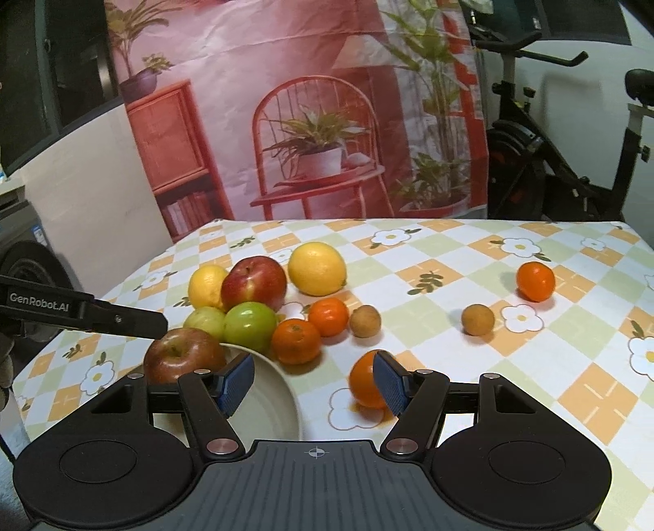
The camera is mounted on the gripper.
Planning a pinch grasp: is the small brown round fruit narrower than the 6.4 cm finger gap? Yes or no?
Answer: Yes.
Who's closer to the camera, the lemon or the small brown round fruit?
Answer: The small brown round fruit.
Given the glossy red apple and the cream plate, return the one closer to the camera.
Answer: The cream plate.
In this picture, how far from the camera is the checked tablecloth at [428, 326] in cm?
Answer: About 24.8 cm.
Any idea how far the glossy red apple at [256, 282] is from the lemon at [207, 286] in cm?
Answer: About 6.9 cm.
